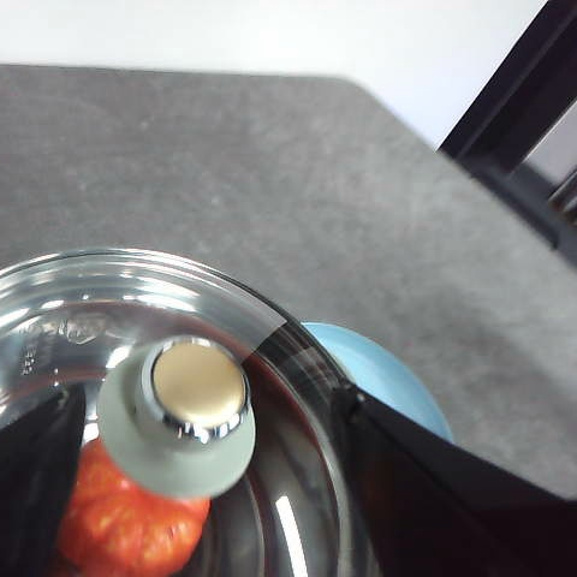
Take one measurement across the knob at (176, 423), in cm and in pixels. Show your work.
True size ≈ 6.3 cm
Endpoints: (176, 337), (176, 497)
Apparent size = 497 - 337 = 160 px
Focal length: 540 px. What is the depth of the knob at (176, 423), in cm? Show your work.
Distance from the camera = focal length * true size / apparent size = 540 * 6.3 / 160 = 21.3 cm
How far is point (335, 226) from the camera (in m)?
0.688
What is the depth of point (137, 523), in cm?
26.3
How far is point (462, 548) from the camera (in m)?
0.080
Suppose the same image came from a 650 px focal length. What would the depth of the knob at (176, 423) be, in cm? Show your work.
Distance from the camera = focal length * true size / apparent size = 650 * 6.3 / 160 = 25.6 cm
